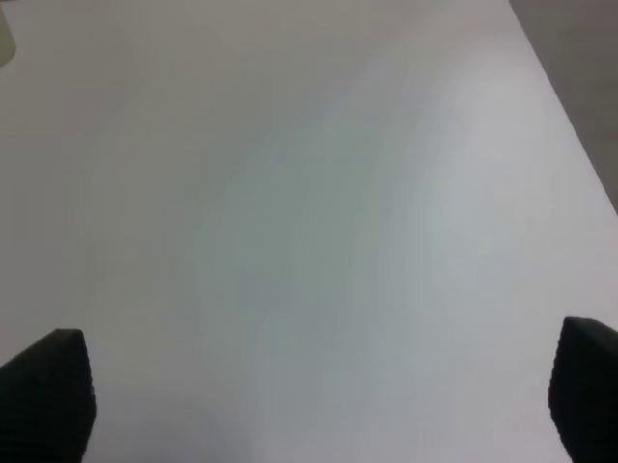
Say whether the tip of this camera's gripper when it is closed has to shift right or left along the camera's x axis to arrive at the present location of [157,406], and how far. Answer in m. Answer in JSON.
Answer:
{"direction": "left", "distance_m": 0.086}

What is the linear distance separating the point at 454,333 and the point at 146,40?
37.5cm

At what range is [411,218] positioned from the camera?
40.2 cm

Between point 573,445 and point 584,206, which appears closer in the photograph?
point 573,445

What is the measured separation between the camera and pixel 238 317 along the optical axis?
1.155 feet

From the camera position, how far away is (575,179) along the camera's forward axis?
42.4 centimetres

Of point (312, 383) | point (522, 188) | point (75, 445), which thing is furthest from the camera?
point (522, 188)

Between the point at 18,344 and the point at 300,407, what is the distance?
169 millimetres

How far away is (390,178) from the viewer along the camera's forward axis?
42.5cm

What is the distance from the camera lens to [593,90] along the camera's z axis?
80.8 cm

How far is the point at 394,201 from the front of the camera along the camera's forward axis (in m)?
0.412

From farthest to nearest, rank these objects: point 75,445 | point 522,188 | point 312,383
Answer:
point 522,188, point 312,383, point 75,445

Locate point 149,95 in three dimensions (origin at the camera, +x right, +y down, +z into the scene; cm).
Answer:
(-12.9, -11.5, 48.0)

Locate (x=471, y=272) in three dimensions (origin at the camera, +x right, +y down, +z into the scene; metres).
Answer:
(0.105, 0.024, 0.373)

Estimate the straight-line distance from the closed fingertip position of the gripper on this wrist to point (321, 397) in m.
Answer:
0.209

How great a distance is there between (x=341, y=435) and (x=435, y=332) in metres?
0.085

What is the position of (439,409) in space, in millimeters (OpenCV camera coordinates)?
(72, 94, 317)

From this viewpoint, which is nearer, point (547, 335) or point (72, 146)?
point (547, 335)

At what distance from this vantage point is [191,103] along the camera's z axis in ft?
1.557

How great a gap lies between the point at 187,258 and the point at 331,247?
3.73 inches

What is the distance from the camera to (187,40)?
0.528 m

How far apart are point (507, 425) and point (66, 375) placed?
0.265 meters

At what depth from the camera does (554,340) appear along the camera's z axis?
343 mm

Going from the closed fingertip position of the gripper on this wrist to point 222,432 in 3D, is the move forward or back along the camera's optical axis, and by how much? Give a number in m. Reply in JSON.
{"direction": "forward", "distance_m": 0.189}

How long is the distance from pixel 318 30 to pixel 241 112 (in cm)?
13.1

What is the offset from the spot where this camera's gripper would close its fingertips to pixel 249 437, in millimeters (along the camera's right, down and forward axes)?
(-35, 76, 187)
